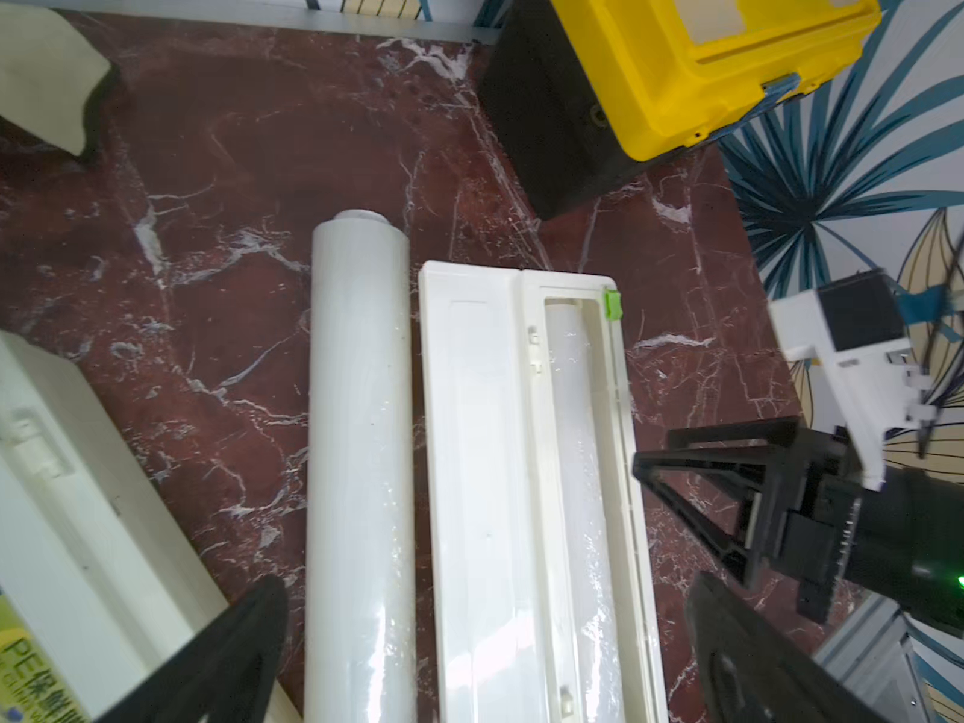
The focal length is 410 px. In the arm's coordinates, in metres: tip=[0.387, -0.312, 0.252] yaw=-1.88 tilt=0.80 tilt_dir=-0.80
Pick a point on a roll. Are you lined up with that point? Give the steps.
Roll: pixel (360, 493)
Where the gripper would land, going straight down: (363, 507)
Offset right in the picture ~ -0.003 m
Offset up in the picture ~ 0.009 m
Picture right, in the arm's axes = (cos(yaw), sin(yaw)) = (cos(-1.88), sin(-1.88)) = (-0.304, -0.953)
Picture up, in the arm's axes = (-sin(yaw), cos(yaw)) = (0.953, -0.304)
Move = offset right * picture right + offset up * picture up = -0.003 * (-0.304, -0.953) + 0.009 * (0.953, -0.304) = (0.009, 0.000) m
Target = tip + move = (0.387, -0.312) + (0.009, 0.000) = (0.396, -0.312) m
Distance to move = sqrt(0.009**2 + 0.000**2) = 0.009 m
Lined up (within 0.02 m)? 0.009 < 0.02, so yes
